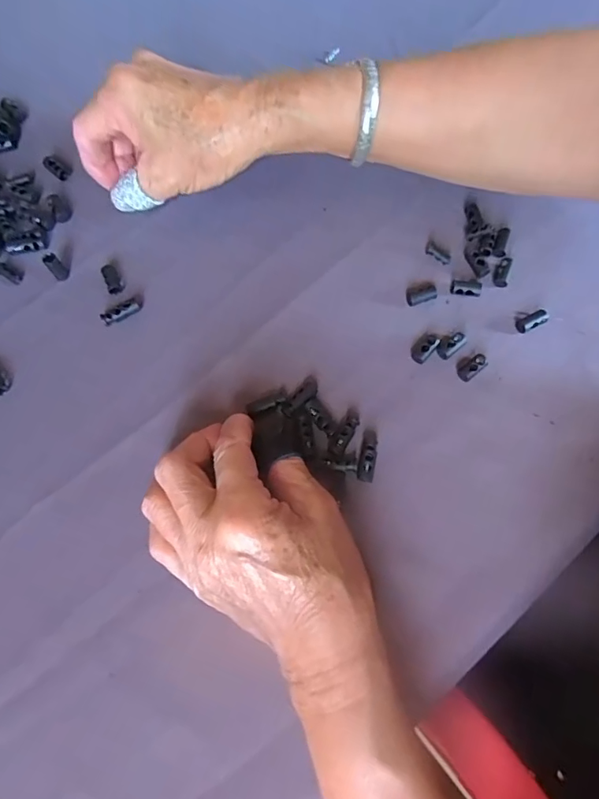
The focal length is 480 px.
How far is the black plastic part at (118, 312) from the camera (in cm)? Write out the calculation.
Endpoints: (101, 320), (143, 301)
True size ≈ 2.9 cm
Size in the image = sqrt((143 - 101)^2 + (320 - 301)^2) = 46 px
Depth = focal length * true size / size in the image = 480 * 2.9 / 46 = 30.3 cm
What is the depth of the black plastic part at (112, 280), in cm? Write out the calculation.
Endpoints: (106, 263), (118, 293)
True size ≈ 2.1 cm
Size in the image = sqrt((118 - 106)^2 + (293 - 263)^2) = 32 px
Depth = focal length * true size / size in the image = 480 * 2.1 / 32 = 31.5 cm
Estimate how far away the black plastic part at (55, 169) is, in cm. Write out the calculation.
Endpoints: (45, 156), (70, 176)
True size ≈ 2.3 cm
Size in the image = sqrt((70 - 45)^2 + (176 - 156)^2) = 32 px
Depth = focal length * true size / size in the image = 480 * 2.3 / 32 = 34.5 cm
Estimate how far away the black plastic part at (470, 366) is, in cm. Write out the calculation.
Endpoints: (457, 376), (485, 355)
True size ≈ 2.1 cm
Size in the image = sqrt((485 - 457)^2 + (376 - 355)^2) = 35 px
Depth = focal length * true size / size in the image = 480 * 2.1 / 35 = 28.8 cm
